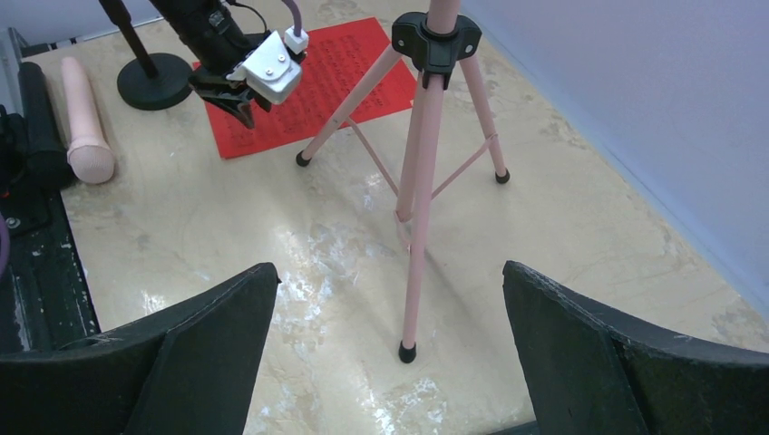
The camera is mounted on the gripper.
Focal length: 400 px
- which way from the black leg hub at pixel 433,50 is the gripper in the image, left or right?
- left
- Does a forward translation of 25 cm leave the gripper's fingertips short of the point level with the black leg hub at pixel 433,50?
- no
- In the frame, are the jaws right or left of the tripod leg at pixel 471,68?
- left
- Is 9.8 cm forward too short, in the sense that the gripper's fingertips would stop short of the tripod leg at pixel 471,68?
- yes
